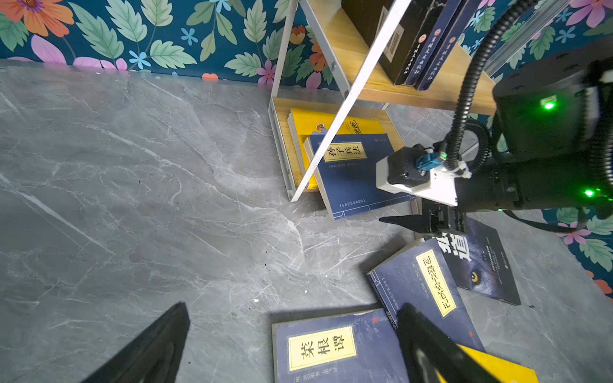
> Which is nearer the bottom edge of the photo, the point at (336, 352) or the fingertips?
The point at (336, 352).
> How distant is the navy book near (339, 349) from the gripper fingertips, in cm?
22.6 cm.
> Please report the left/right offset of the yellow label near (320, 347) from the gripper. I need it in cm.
3.0 cm right.
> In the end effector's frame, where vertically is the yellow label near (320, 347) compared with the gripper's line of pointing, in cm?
18.8 cm down.
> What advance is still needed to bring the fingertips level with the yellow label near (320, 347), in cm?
9.1 cm.
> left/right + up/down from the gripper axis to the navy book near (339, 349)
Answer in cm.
5.5 cm right and 19.8 cm down.
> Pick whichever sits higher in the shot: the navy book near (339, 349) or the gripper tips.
The gripper tips.
